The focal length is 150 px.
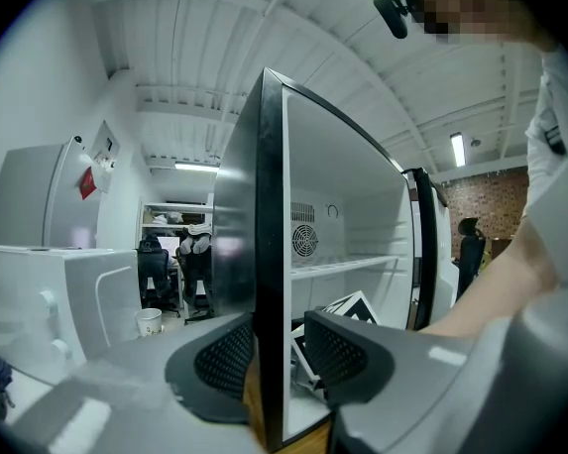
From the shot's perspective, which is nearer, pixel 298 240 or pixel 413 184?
pixel 298 240

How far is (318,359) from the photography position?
0.240 ft

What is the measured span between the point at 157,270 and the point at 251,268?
2.277m

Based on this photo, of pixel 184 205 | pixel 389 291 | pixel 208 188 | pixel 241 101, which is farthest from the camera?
pixel 208 188

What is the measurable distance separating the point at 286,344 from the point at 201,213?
3.688 meters

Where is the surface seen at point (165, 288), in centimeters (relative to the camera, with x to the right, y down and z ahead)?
(-164.5, 83.8, 162.3)

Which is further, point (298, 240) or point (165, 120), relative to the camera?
point (165, 120)

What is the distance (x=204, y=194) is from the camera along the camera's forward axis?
3486mm

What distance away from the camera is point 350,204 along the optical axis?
1.515 ft

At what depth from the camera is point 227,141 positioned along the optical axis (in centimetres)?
247.2

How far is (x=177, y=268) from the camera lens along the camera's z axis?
2012mm

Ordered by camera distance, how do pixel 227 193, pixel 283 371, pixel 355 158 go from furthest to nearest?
pixel 355 158, pixel 227 193, pixel 283 371

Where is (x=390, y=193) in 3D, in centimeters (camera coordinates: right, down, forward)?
(28.5, -9.3, 35.5)

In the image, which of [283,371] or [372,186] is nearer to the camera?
[283,371]

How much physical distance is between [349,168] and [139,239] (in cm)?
342.1

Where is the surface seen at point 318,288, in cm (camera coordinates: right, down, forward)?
(10.1, 17.7, 40.3)

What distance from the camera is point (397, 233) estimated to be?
33.4 cm

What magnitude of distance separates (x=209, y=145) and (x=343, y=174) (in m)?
3.058

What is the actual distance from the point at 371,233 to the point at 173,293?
278.6 cm

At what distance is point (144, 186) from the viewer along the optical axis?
7.969 ft

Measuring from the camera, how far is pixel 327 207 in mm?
451

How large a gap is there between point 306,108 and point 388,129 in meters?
2.939

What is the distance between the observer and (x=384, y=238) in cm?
36.5
